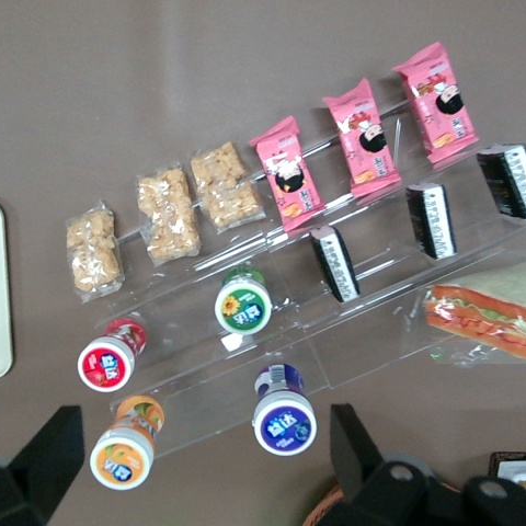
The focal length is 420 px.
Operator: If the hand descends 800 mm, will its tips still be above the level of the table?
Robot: no
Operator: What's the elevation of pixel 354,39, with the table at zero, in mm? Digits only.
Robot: 0
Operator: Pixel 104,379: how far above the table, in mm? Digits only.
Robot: 169
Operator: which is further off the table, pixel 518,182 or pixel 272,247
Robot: pixel 518,182
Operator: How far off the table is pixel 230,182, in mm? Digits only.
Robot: 37
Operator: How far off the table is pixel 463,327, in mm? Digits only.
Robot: 194
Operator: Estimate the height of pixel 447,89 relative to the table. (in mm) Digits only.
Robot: 66
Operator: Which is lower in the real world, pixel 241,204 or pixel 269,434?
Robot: pixel 241,204
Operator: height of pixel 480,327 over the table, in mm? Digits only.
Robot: 207
